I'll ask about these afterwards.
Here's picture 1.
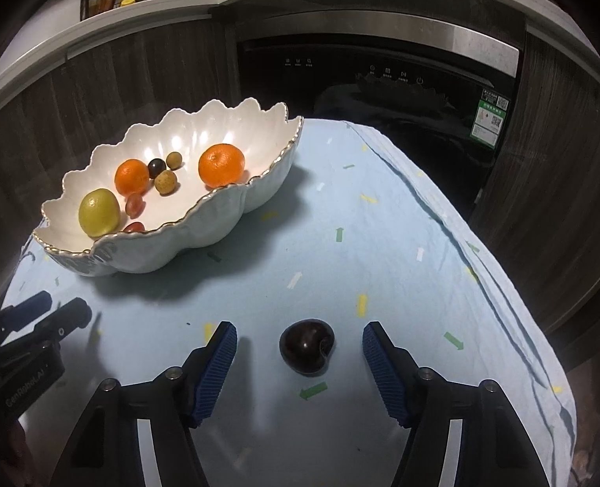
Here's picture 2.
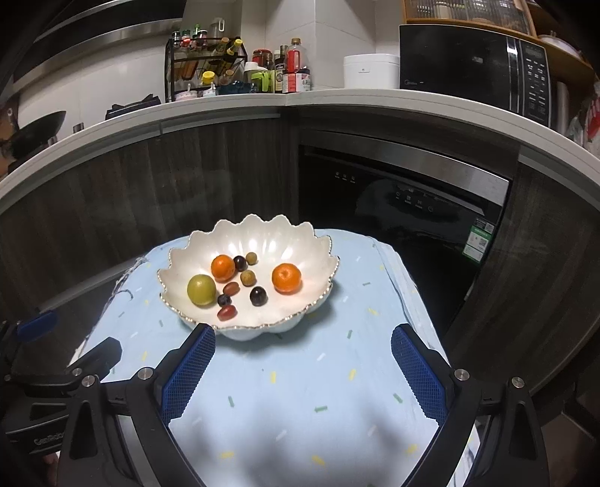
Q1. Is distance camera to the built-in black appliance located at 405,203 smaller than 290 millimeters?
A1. nope

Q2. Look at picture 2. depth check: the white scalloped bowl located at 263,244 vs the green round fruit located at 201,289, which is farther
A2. the white scalloped bowl

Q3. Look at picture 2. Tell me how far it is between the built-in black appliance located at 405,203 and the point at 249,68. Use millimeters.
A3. approx. 833 millimeters

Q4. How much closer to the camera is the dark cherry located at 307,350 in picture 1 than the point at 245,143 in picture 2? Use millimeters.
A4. 491 millimeters

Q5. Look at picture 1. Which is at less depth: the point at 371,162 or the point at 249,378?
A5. the point at 249,378

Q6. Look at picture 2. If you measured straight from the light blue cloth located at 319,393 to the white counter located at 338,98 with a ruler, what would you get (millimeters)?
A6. approx. 573 millimeters

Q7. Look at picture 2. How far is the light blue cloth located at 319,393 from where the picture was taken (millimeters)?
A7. approx. 234 millimeters

